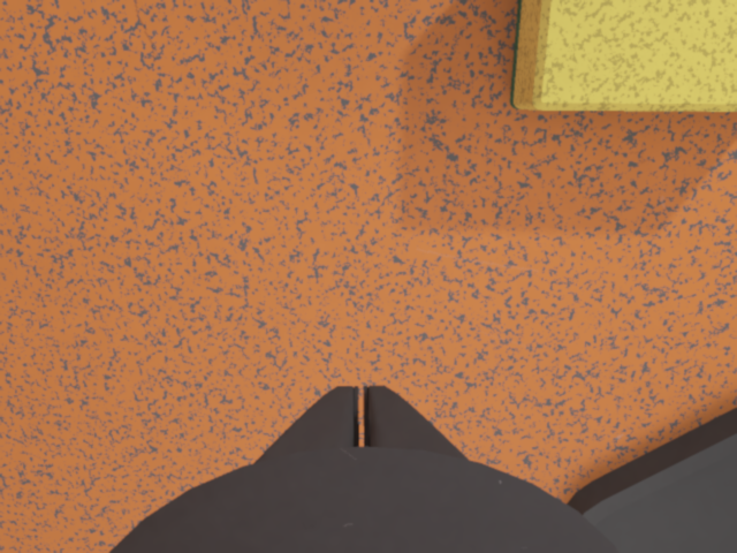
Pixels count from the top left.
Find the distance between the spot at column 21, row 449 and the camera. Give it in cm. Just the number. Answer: 24.5
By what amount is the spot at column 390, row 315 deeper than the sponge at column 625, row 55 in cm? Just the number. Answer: 6.8
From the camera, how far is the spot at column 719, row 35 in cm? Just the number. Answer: 14.1
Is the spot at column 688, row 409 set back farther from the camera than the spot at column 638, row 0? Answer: Yes
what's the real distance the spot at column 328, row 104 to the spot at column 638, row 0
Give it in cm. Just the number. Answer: 9.9
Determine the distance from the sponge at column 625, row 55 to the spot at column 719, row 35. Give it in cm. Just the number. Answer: 2.4
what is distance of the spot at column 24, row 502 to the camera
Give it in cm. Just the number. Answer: 25.5
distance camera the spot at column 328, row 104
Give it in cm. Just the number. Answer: 19.0
